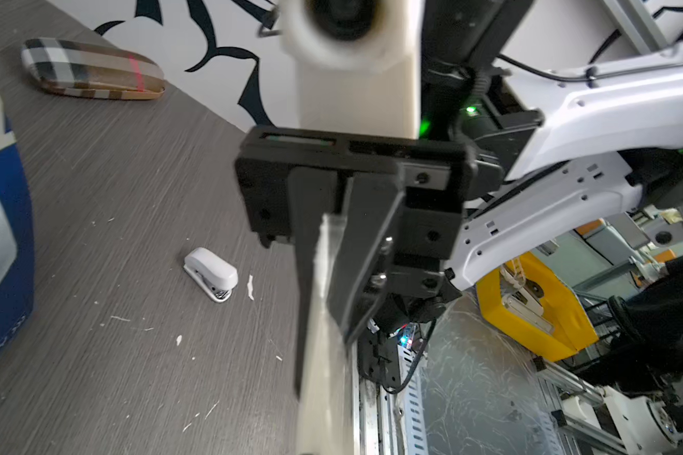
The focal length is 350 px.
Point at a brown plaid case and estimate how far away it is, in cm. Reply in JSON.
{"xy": [87, 71], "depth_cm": 41.1}
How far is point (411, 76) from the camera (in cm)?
12.7
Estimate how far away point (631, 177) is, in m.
0.332
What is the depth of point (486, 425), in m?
0.570
